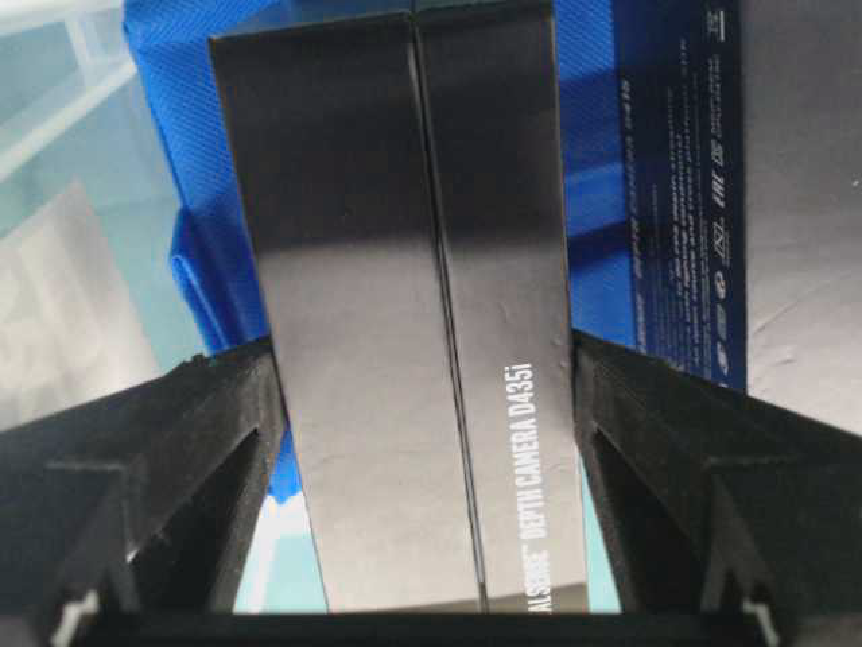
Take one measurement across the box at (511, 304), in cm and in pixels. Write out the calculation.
True size ≈ 1.9 cm
Opposite edges: (449, 309), (568, 301)
Apparent size = √((568 - 449)² + (309 - 301)²) = 119 px
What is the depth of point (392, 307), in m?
0.14
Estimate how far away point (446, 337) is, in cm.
14.0
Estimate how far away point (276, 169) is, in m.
0.12
